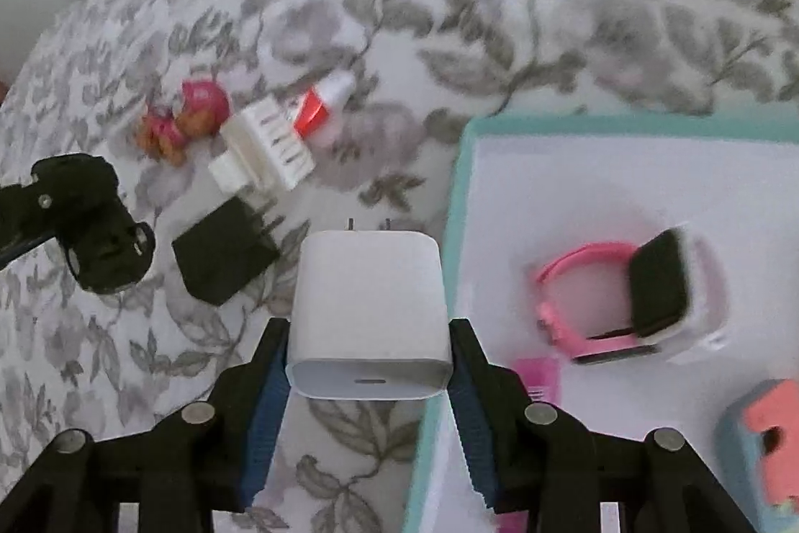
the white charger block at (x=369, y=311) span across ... 1.6 in
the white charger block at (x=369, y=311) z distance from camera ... 4.3 in
